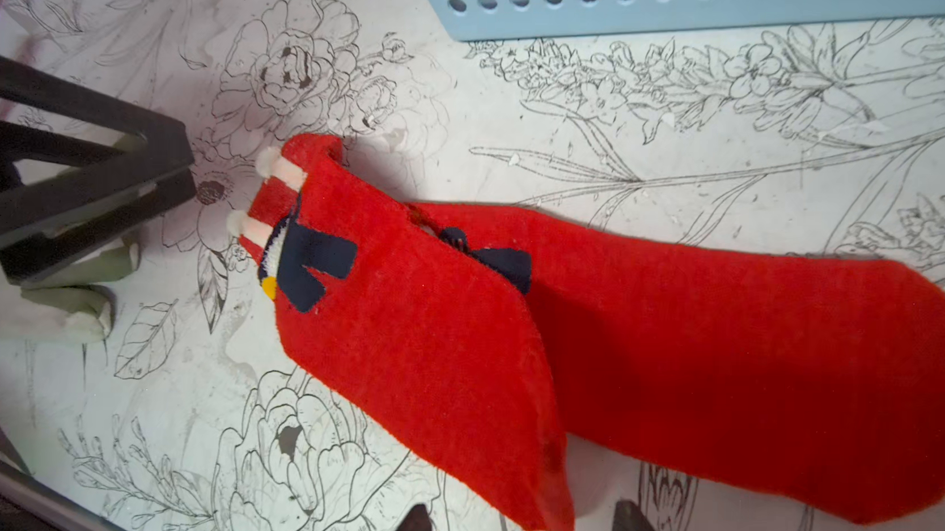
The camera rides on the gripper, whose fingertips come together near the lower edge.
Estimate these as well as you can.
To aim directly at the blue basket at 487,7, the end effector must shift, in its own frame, up.
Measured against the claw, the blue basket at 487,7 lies left.
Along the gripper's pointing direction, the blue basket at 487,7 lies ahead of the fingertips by 150 millimeters.
